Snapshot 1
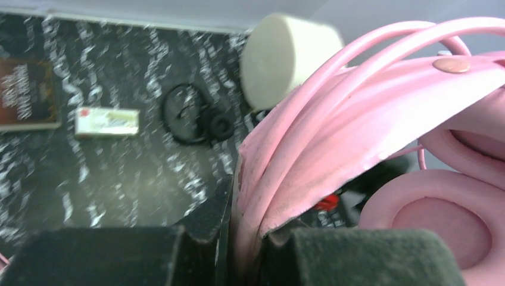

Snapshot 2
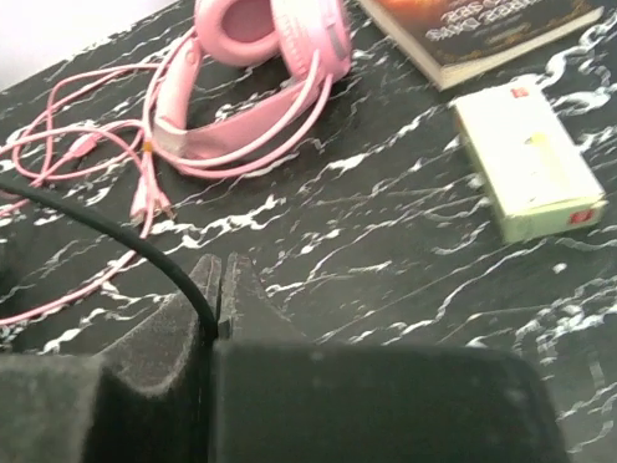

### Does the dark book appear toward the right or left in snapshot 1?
Left.

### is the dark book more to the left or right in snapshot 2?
Right.

